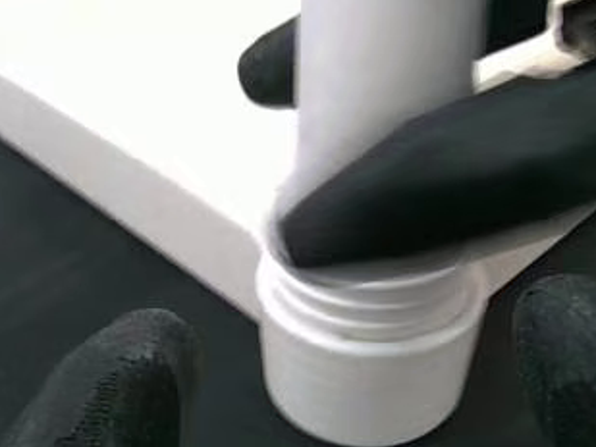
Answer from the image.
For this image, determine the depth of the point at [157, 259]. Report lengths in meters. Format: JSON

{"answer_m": 0.276}

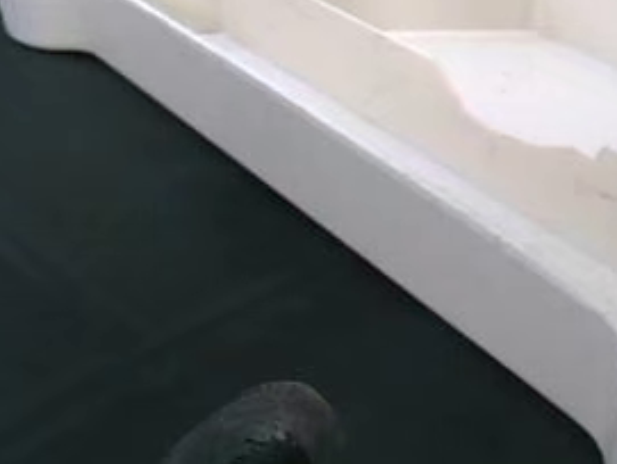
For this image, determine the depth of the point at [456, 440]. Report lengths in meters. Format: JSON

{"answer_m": 0.205}

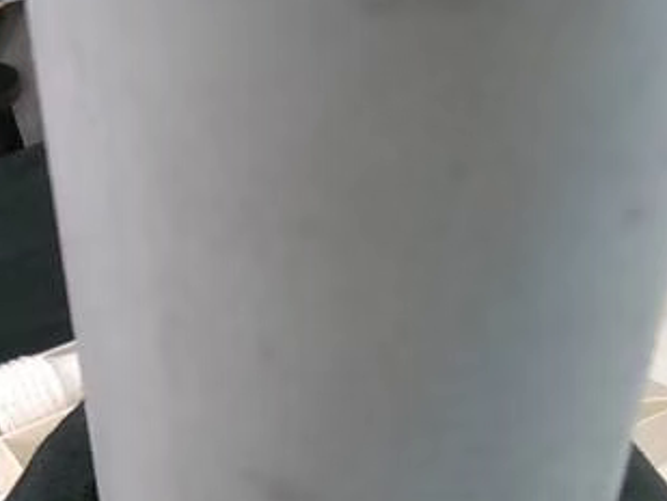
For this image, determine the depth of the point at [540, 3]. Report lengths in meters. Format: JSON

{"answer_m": 0.046}

